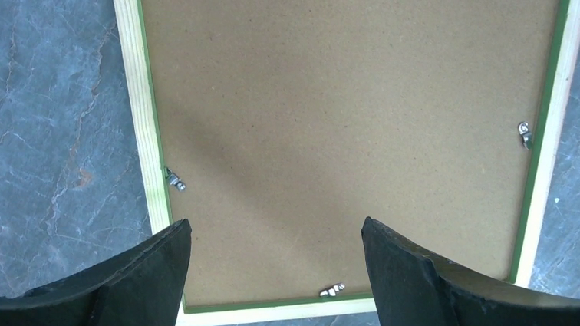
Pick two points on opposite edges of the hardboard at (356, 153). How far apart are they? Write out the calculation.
Actual size ≈ 30.8 cm
Endpoints: (163, 153), (529, 153)
Apparent size = 529 - 163 = 366 px
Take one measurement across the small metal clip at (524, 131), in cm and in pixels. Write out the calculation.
Actual size ≈ 2.3 cm
Endpoints: (521, 123), (530, 147)
Apparent size = √((530 - 521)² + (147 - 123)²) = 26 px
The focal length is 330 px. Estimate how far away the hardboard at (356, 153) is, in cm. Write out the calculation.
Distance from the camera = focal length · actual size / apparent size = 330 · 30.8 / 366 = 27.8 cm
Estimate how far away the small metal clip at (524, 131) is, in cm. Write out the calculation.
Distance from the camera = focal length · actual size / apparent size = 330 · 2.3 / 26 = 29.2 cm
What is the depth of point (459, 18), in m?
0.248
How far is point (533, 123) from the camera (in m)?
0.278
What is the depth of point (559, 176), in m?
0.300
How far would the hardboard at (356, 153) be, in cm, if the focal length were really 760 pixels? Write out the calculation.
Distance from the camera = focal length · actual size / apparent size = 760 · 30.8 / 366 = 64.0 cm
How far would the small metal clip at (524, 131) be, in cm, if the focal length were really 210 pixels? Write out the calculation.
Distance from the camera = focal length · actual size / apparent size = 210 · 2.3 / 26 = 18.6 cm
